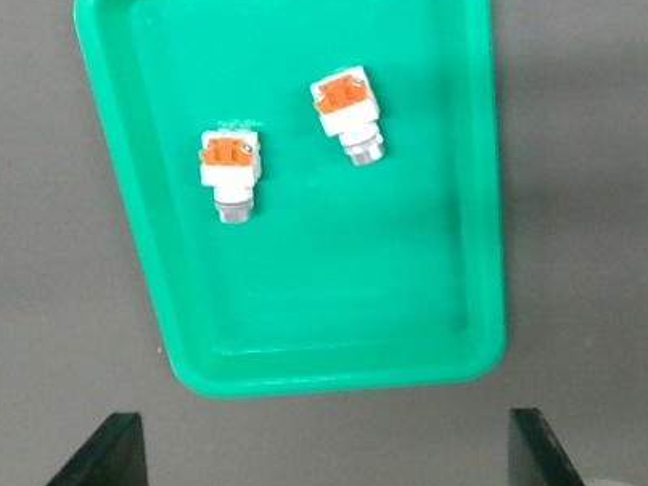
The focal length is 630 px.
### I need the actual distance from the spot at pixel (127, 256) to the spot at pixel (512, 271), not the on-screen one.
~30.3 cm.

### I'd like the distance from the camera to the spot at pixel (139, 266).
~51.0 cm.

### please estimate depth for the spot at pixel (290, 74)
~43.3 cm.

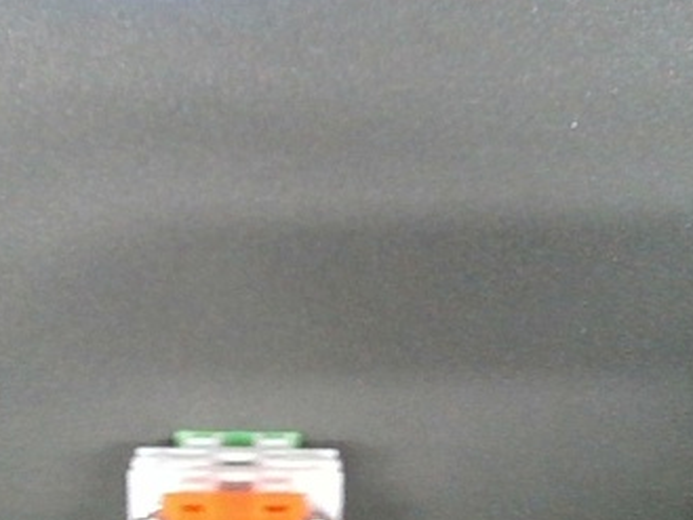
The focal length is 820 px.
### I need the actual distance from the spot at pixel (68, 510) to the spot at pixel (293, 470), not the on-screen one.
~5.3 cm.

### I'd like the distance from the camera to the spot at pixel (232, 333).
~15.4 cm.

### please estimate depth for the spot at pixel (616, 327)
~16.2 cm.

